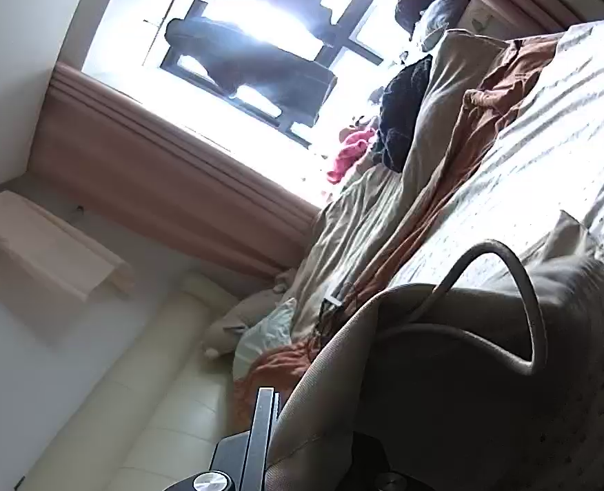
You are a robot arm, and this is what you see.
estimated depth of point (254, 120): 288.9 centimetres
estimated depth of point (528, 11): 136.6 centimetres
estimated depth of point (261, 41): 226.7 centimetres
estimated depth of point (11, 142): 188.5 centimetres
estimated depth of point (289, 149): 280.5 centimetres
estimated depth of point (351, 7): 247.3 centimetres
